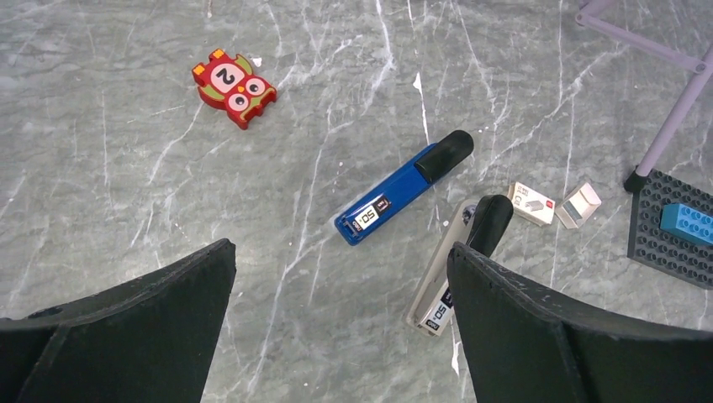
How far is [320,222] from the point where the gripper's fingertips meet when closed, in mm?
207

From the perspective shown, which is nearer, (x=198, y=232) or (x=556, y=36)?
(x=198, y=232)

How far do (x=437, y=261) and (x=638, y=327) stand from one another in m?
0.312

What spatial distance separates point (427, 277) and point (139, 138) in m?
0.302

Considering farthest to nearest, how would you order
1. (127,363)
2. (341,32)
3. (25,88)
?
(341,32)
(25,88)
(127,363)

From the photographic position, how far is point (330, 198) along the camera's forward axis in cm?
36.2

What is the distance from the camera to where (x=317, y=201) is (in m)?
0.358

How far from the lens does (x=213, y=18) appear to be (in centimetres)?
37.0

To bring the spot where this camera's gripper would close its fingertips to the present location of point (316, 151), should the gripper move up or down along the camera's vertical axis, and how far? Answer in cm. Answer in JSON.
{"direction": "up", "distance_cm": 7.0}

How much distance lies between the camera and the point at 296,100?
1.228 feet

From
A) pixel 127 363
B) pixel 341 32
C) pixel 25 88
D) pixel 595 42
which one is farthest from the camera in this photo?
pixel 595 42

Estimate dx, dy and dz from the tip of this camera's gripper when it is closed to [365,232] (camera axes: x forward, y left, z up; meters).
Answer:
(0.181, -0.015, -0.008)

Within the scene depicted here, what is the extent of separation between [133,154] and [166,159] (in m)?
0.028

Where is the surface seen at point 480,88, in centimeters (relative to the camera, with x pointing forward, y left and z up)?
(43.6, -15.1, 13.9)

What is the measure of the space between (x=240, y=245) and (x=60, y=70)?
0.227 metres

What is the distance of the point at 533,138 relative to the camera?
0.440 metres

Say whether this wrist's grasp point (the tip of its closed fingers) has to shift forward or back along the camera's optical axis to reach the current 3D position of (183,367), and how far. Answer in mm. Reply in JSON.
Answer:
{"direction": "back", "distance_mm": 45}

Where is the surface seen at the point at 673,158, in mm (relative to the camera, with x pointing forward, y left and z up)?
(495, -439, 63)

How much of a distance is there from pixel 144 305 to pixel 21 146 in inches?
12.94

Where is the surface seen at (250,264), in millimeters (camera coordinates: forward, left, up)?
(330, 96, -56)

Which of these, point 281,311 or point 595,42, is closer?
point 281,311

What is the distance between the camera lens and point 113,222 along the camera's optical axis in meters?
0.310

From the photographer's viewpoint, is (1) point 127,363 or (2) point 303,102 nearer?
(1) point 127,363

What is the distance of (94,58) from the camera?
0.333m

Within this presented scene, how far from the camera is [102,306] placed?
0.259 ft

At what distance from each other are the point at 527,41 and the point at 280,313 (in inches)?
17.78

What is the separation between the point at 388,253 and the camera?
0.365 metres
